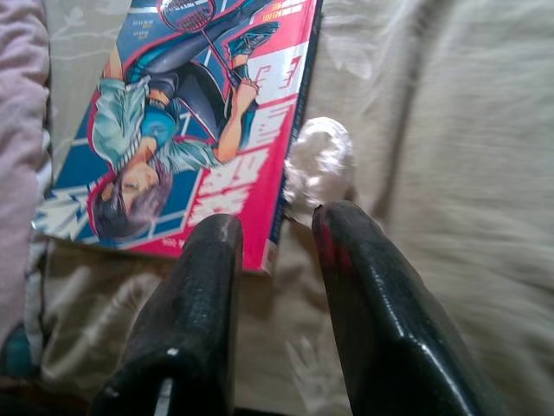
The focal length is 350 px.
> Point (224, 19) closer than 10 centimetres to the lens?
no
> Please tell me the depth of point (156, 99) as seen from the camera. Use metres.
0.220 metres.
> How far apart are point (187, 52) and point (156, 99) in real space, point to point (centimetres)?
About 4.1 centimetres apart.
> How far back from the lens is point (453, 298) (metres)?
Point (453, 298) sits about 0.165 metres away.
